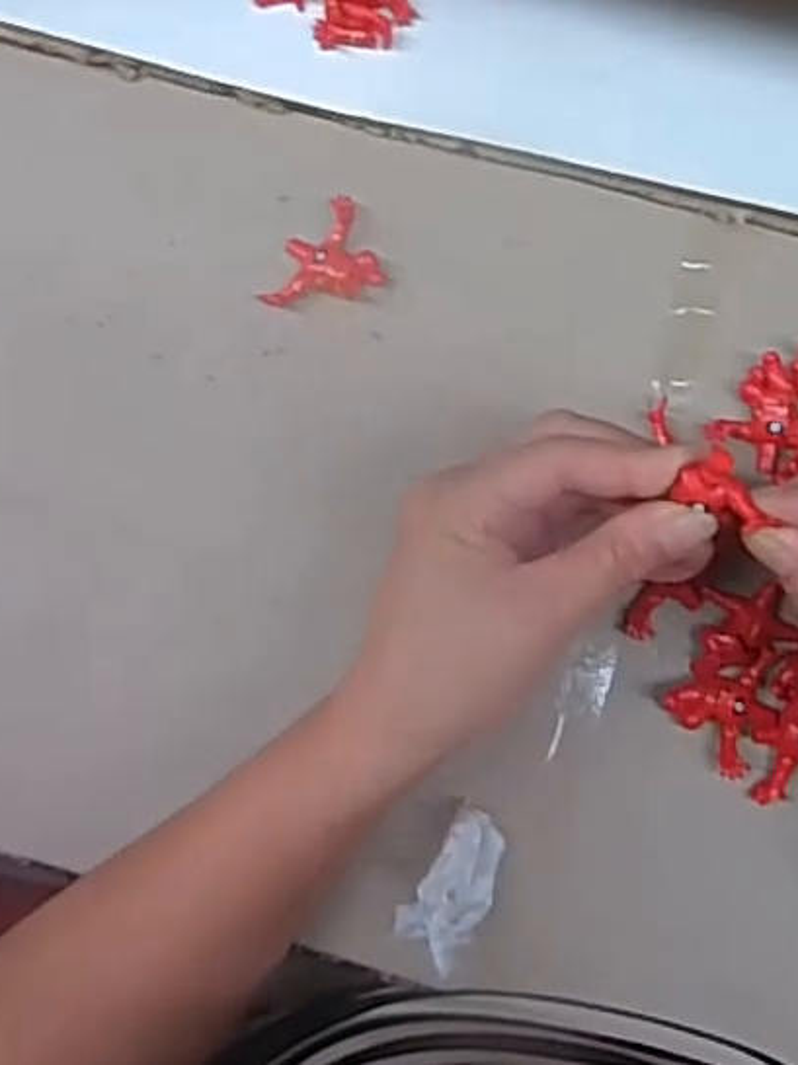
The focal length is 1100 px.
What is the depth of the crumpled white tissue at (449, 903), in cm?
39.4
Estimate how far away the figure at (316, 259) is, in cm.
41.9
